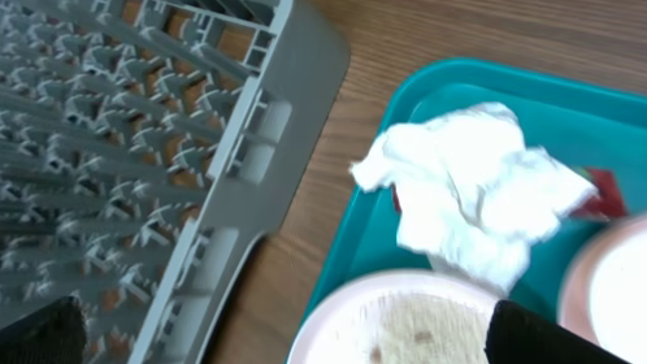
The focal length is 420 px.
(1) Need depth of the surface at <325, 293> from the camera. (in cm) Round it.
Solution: 32 centimeters or so.
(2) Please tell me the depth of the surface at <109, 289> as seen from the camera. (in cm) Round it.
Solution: About 39 centimeters from the camera.
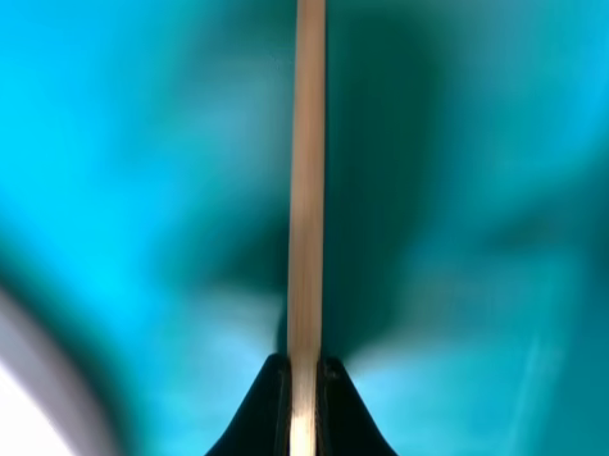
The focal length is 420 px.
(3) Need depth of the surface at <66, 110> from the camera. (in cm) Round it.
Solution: 8 centimeters or so.
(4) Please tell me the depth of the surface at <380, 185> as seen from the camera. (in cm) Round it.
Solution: About 8 centimeters from the camera.
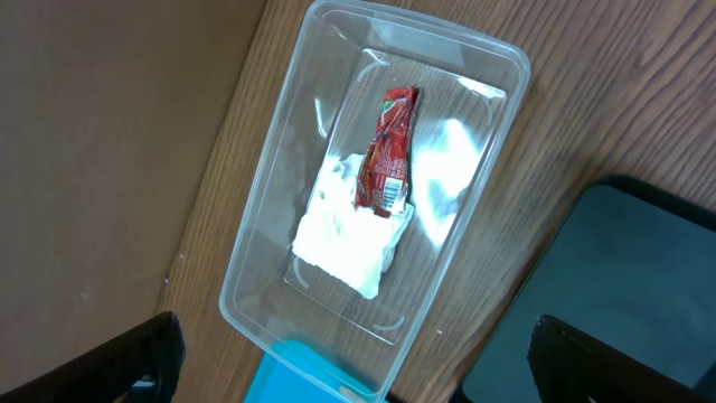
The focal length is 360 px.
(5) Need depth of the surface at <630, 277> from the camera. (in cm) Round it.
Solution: 31 centimeters or so.
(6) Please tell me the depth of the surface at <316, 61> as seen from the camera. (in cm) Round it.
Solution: About 33 centimeters from the camera.
